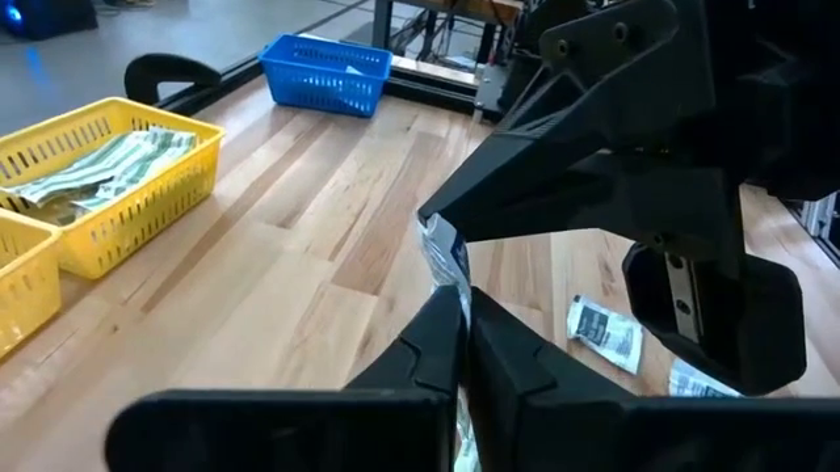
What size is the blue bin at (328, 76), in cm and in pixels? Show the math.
True span ≈ 14.1 cm
Edge pixels: (263, 65), (382, 85)
Span in pixels = sqrt((382 - 263)^2 + (85 - 65)^2) = 121 px
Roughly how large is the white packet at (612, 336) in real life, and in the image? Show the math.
True span ≈ 5.7 cm
Edge pixels: (569, 315), (640, 350)
Span in pixels = sqrt((640 - 569)^2 + (350 - 315)^2) = 79 px
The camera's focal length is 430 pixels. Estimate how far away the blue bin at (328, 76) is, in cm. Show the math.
Depth = focal length * true span / span in pixels = 430 * 14.1 / 121 = 50.1 cm
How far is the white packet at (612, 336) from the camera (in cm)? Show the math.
Depth = focal length * true span / span in pixels = 430 * 5.7 / 79 = 31.0 cm
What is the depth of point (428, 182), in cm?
45.5
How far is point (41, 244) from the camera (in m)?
0.228
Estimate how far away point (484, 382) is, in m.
0.080
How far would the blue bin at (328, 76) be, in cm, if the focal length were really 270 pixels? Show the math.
Depth = focal length * true span / span in pixels = 270 * 14.1 / 121 = 31.5 cm
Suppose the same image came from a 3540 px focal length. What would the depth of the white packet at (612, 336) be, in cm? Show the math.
Depth = focal length * true span / span in pixels = 3540 * 5.7 / 79 = 255.4 cm
